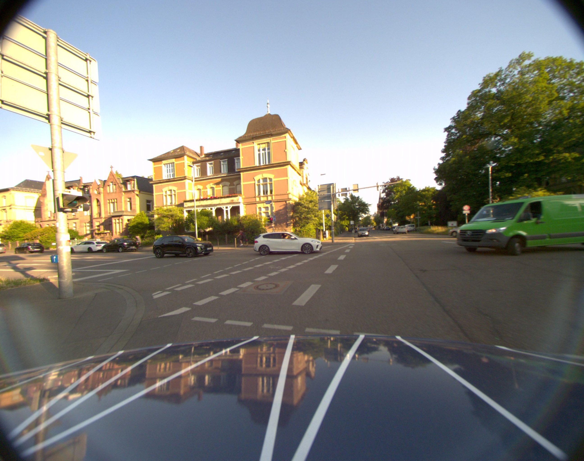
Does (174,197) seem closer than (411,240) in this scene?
No

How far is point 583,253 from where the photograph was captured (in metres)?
8.62

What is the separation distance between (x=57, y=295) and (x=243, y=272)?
5.61m

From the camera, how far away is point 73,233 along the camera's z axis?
3827 centimetres

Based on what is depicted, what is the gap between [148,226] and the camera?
118ft

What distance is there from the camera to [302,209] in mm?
26215

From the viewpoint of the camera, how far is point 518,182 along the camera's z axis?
30642 millimetres

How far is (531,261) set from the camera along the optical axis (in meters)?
7.46

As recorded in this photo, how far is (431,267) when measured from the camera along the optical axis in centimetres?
762

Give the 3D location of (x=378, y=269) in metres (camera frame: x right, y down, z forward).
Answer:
(3.18, 1.38, 7.67)

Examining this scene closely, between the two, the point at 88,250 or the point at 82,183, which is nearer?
the point at 88,250

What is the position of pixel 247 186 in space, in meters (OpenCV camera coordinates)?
(-6.70, -6.70, 29.84)

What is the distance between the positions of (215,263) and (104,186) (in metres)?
44.2

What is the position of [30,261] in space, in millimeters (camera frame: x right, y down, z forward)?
(-22039, 2424, 17200)

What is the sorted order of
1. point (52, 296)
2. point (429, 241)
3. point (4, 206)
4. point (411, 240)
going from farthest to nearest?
1. point (4, 206)
2. point (411, 240)
3. point (429, 241)
4. point (52, 296)

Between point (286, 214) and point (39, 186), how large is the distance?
23.9m

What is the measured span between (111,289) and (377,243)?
1821cm

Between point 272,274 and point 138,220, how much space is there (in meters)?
37.2

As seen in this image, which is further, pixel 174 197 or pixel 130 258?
pixel 174 197

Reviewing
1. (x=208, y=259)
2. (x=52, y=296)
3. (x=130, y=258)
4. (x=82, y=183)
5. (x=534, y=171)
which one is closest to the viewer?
(x=52, y=296)

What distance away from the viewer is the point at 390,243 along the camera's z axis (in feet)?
58.2

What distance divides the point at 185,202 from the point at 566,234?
121 feet

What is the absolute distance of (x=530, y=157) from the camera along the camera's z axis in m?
27.6
